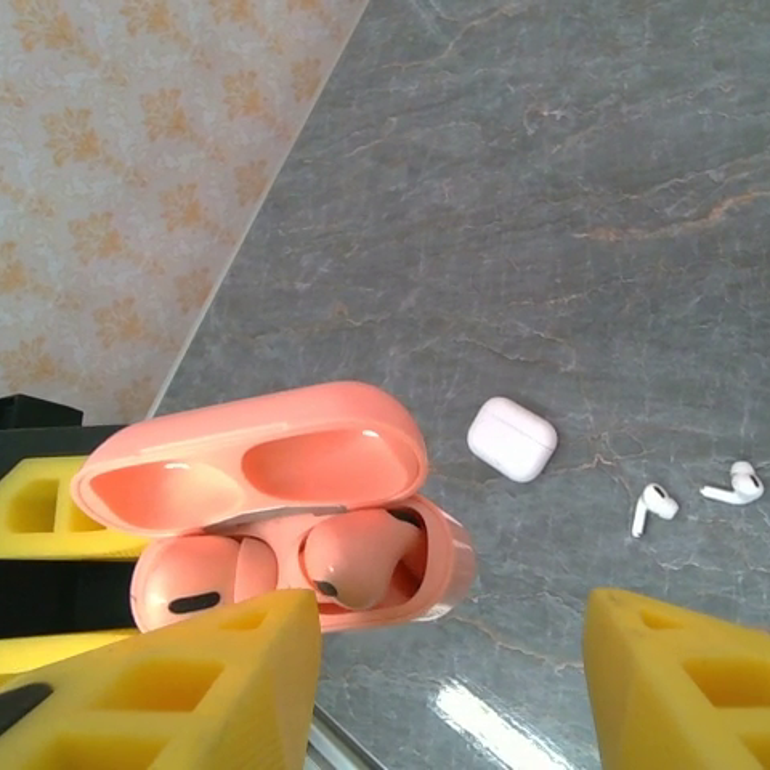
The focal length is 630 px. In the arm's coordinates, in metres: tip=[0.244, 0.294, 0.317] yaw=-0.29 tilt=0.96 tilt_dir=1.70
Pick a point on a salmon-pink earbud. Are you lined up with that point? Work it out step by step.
Salmon-pink earbud: at (355, 552)
Spot straight below the gripper: (731, 627)
Error right in the picture ≈ -0.014 m
Error up in the picture ≈ 0.009 m
Picture right, in the arm's axes = (cos(yaw), sin(yaw)) = (cos(-0.29), sin(-0.29)) = (0.958, -0.286)
Picture up, in the arm's axes = (-sin(yaw), cos(yaw)) = (0.286, 0.958)
Move = error right × picture right + error up × picture up = -0.014 × (0.958, -0.286) + 0.009 × (0.286, 0.958) = (-0.011, 0.013) m
Goal = tip + move = (0.244, 0.294) + (-0.011, 0.013) = (0.233, 0.307) m
Length of the move = √((-0.011)² + 0.013²) = 0.017 m
Lined up (within 0.02 m)? 0.017 < 0.02, so yes
